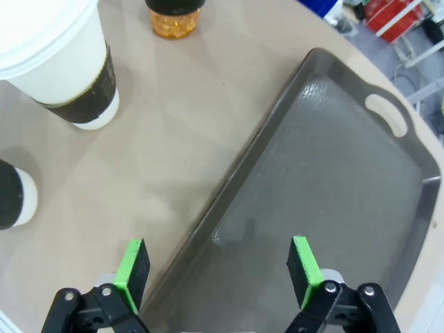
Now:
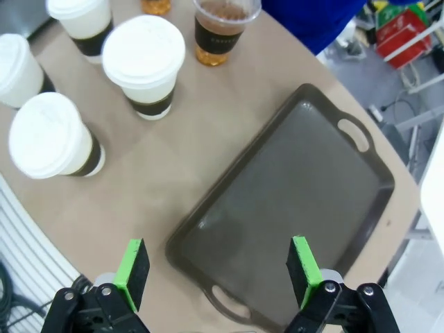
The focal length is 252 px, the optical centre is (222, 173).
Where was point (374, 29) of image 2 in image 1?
[361, 4]
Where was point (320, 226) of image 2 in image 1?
[360, 249]
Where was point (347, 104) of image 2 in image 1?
[372, 75]
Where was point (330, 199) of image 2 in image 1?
[369, 209]
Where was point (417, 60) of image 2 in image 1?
[409, 32]
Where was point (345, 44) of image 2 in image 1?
[335, 22]
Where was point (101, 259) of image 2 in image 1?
hidden
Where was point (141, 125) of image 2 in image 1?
[80, 138]
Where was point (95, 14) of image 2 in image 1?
out of view
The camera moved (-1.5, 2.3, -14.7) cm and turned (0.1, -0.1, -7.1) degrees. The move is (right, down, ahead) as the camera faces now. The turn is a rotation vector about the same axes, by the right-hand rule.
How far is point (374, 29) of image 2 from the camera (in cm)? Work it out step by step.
In image 1: (361, 4)
Lens distortion: too large to triangulate
Depth by eye ≈ 166.4 cm
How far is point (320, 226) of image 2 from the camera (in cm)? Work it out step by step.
In image 1: (360, 249)
Lens distortion: too large to triangulate
Depth by eye ≈ 42.1 cm
